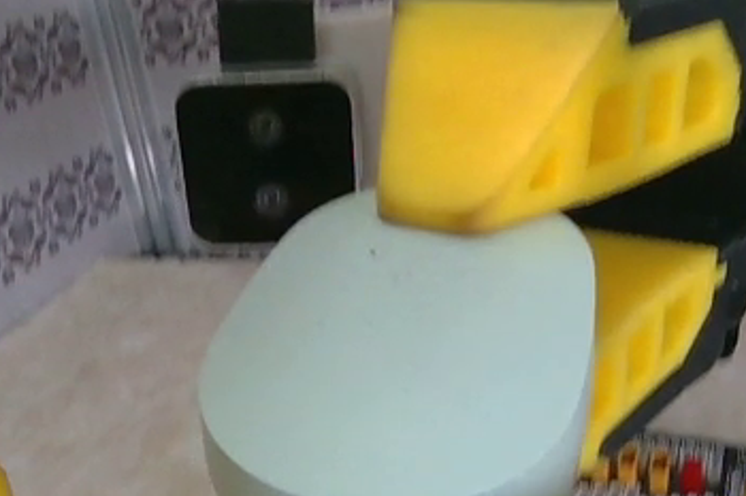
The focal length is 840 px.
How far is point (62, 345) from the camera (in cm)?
65.8
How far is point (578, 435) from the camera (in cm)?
8.4
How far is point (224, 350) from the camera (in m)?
0.089
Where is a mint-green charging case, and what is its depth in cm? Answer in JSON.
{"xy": [403, 414], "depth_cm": 8.0}
